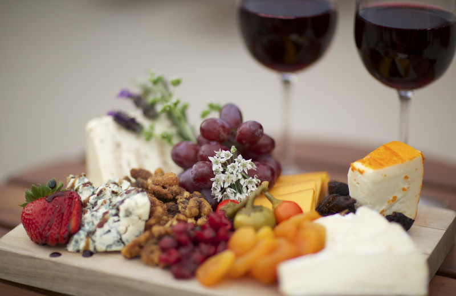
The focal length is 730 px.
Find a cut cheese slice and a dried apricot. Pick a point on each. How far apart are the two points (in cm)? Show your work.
Cut cheese slice: pixel (388, 179), depth ≈ 47.2 cm
Dried apricot: pixel (252, 257), depth ≈ 43.1 cm
Difference across the image ≈ 9.9 cm
Depth difference = 47.2 − 43.1 = 4.1 cm
Total distance = √(difference across the image² + depth difference²) = √(9.9² + 4.1²) = 10.7 cm
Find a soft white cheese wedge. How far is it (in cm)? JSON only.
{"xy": [124, 149], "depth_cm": 59.5}
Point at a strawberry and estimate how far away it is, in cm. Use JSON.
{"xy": [51, 213], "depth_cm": 47.7}
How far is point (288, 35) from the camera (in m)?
0.583
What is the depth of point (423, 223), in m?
0.511
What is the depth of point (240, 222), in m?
0.462
